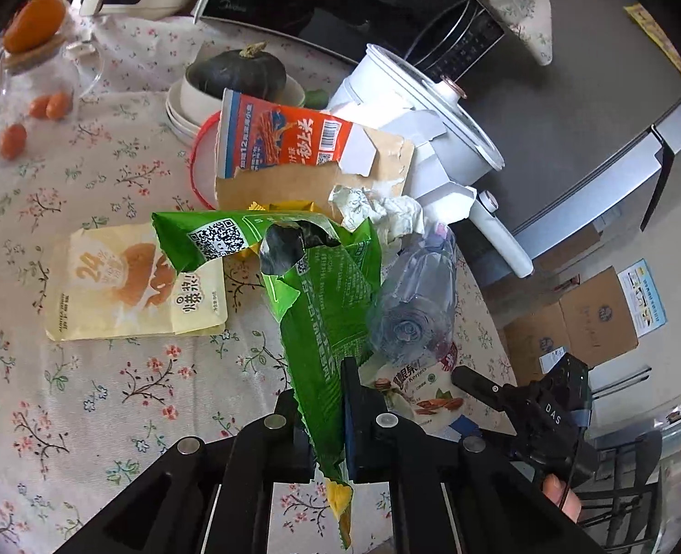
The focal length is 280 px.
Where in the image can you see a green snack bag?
(321, 300)

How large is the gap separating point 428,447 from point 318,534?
0.605 feet

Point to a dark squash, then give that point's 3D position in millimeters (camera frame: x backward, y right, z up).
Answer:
(237,71), at (-221, -104, 215)

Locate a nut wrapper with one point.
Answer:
[418, 392]

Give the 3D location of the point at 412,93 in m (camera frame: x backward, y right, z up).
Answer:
(-0.229, 0.072, 0.182)

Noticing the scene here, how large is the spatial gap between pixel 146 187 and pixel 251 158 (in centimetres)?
12.1

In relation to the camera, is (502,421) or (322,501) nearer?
(322,501)

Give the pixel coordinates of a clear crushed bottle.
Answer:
(409, 300)

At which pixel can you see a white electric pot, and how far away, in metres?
[413, 103], 0.235 metres

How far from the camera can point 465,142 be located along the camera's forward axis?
24.5 centimetres

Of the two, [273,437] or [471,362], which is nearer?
[273,437]

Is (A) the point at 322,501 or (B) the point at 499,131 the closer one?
(A) the point at 322,501

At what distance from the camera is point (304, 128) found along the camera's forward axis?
0.228 m

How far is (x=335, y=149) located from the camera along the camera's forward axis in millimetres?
244

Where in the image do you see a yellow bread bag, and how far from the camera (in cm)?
(120,283), 16.3 cm

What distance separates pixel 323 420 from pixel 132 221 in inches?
9.32

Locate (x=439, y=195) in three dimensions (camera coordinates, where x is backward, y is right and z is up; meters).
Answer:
(-0.320, 0.120, 0.100)

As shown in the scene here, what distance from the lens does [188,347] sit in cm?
17.9

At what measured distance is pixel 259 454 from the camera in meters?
0.061

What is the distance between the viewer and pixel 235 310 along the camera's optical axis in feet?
0.706

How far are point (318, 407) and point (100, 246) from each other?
0.209 meters

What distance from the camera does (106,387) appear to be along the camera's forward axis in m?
0.129

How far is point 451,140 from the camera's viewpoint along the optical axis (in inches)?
9.76
